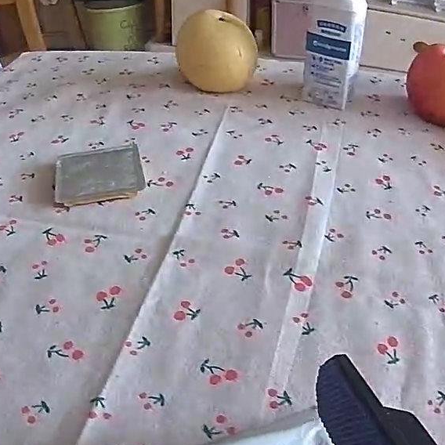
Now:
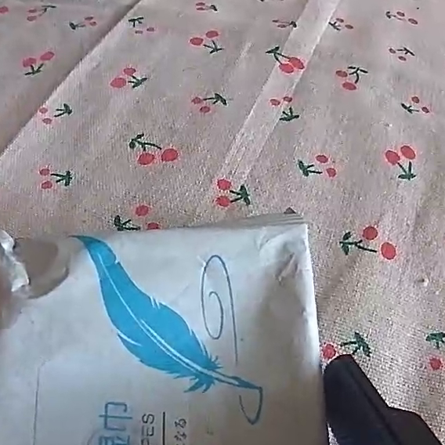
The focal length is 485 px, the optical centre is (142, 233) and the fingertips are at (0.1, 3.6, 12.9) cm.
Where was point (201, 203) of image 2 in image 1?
[260, 408]
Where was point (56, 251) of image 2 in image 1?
out of view
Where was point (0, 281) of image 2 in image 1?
out of view
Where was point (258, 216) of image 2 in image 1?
[299, 413]
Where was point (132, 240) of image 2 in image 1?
out of view
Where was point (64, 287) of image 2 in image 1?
out of view
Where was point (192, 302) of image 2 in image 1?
out of view
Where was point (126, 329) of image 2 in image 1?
out of view
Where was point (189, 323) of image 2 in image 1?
out of view
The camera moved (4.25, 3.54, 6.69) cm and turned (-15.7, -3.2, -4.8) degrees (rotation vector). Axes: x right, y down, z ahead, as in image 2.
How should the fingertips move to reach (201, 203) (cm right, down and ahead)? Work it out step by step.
Match in image 1: (260, 408)
Lens distortion: too large to triangulate
Depth by eye ≈ 14.9 cm
Right of the camera = (x − centre x) × depth ÷ focal length = (201 − 142) × 14.9 ÷ 485 = 1.8 cm
Down from the camera = (y − centre y) × depth ÷ focal length = (203 − 233) × 14.9 ÷ 485 = -0.9 cm
Offset = (right, down, depth) − fingertips = (1.8, -0.9, 14.9) − (0.1, 3.6, 12.9) = (1.7, -4.5, 2.0) cm
Is that point where the fingertips would close? no
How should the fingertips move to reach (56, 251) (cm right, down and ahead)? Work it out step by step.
Match in image 1: out of view, so can't triangulate
Depth by eye ≈ 11.9 cm
Right of the camera = (x − centre x) × depth ÷ focal length = (56 − 142) × 11.9 ÷ 485 = -2.1 cm
Down from the camera = (y − centre y) × depth ÷ focal length = (251 − 233) × 11.9 ÷ 485 = 0.4 cm
Offset = (right, down, depth) − fingertips = (-2.1, 0.4, 11.9) − (0.1, 3.6, 12.9) = (-2.2, -3.2, -1.0) cm
Is that point where the fingertips would close? no
